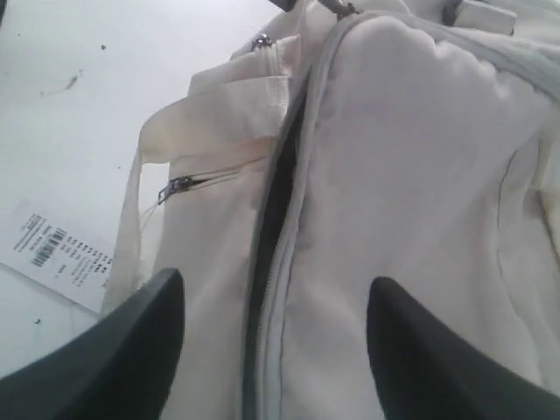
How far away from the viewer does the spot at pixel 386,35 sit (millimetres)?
217
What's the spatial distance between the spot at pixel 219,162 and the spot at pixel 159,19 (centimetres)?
24.9
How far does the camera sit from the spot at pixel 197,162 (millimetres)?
286
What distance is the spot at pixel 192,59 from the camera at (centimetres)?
44.0
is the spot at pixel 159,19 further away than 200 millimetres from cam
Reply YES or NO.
YES
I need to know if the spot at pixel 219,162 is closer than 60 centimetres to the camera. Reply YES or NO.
YES
